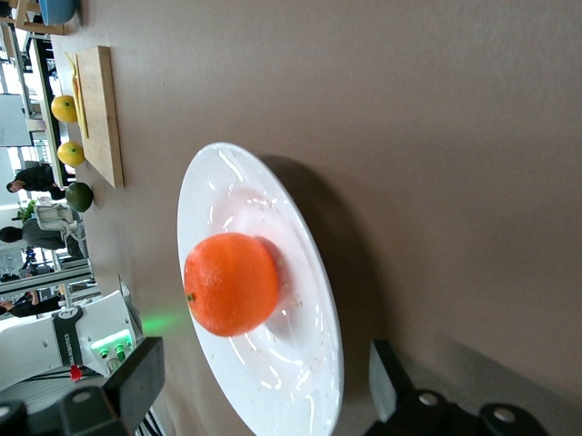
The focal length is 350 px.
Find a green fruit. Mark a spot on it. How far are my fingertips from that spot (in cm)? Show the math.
Where the fingertips would meet: at (270, 347), depth ≈ 16.4 cm
Green fruit: at (77, 194), depth ≈ 96.8 cm
Ahead = object depth − fingertip depth = 96.8 − 16.4 = 80.4 cm
Right of the fingertips ≈ -58.7 cm
Down from the fingertips ≈ -12.8 cm
Total distance = √(ahead² + right² + down²) = √(80.4² + (-58.7)² + (-12.8)²) = 100.4 cm
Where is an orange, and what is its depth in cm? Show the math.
Pixel: (231, 290)
Edges: (225, 234), (236, 334)
Span in pixels = √((236 − 225)² + (334 − 234)²) = 101 px
True span ≈ 6.9 cm
Distance = focal length × true span ÷ span in pixels = 350 × 6.9 ÷ 101 = 23.9 cm
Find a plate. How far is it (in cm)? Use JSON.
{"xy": [277, 372], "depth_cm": 27.3}
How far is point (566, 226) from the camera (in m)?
0.119
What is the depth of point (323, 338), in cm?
22.0
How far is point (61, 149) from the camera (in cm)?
92.4
